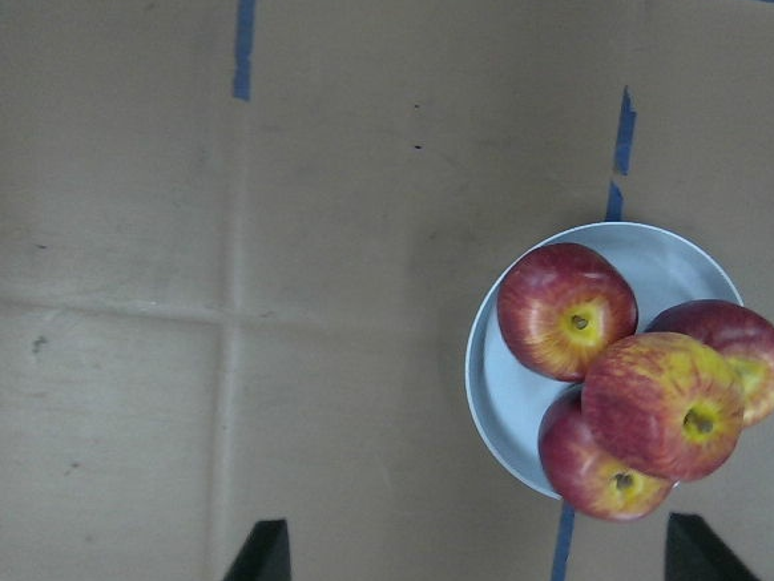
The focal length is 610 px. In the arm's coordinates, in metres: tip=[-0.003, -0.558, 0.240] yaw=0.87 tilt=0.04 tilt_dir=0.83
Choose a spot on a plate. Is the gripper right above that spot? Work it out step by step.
Plate: pixel (669, 271)
Going straight down, the gripper lands at: (433, 364)
Offset right in the image ~ 0.150 m
Offset up in the image ~ 0.056 m
Image right, in the arm's axes = (cos(yaw), sin(yaw)) = (cos(0.87), sin(0.87)) = (0.645, 0.764)
Image up, in the arm's axes = (-sin(yaw), cos(yaw)) = (-0.764, 0.645)
Move = offset right * image right + offset up * image up = 0.150 * (0.645, 0.764) + 0.056 * (-0.764, 0.645) = (0.054, 0.151) m
New position = tip + move = (-0.003, -0.558) + (0.054, 0.151) = (0.051, -0.407) m
Length of the move = sqrt(0.054**2 + 0.151**2) = 0.160 m
Lined up (within 0.02 m)? 0.160 >= 0.02, so no
